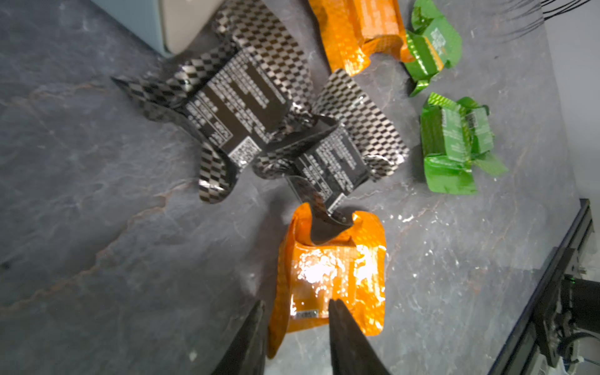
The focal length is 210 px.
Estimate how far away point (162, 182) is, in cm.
9.0
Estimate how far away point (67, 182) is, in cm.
7.6
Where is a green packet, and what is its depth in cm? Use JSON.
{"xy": [457, 136], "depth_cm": 17.9}
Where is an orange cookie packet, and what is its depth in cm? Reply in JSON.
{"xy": [332, 270], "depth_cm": 10.7}
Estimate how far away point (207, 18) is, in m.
0.098
